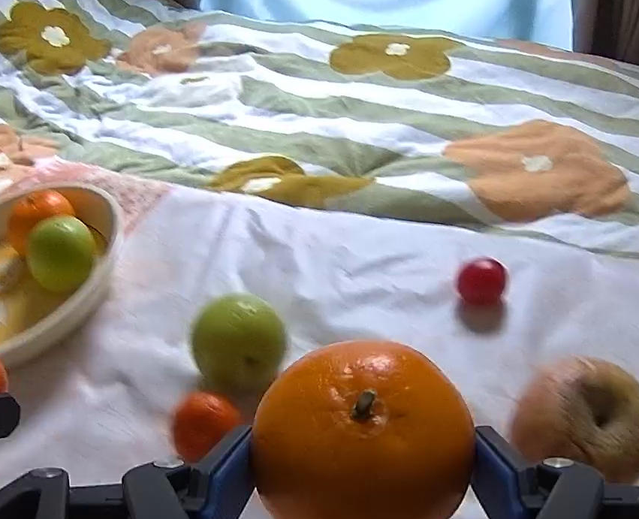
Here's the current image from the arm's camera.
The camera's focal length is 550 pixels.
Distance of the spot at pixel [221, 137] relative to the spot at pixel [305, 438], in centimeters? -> 88.3 centimeters.
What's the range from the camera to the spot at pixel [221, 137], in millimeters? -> 945 millimeters.
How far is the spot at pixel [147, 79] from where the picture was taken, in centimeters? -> 120.6 centimeters.
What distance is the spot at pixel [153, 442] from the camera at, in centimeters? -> 28.4 centimeters.
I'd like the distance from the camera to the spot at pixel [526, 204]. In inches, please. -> 28.5 inches.
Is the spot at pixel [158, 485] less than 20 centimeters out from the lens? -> Yes.
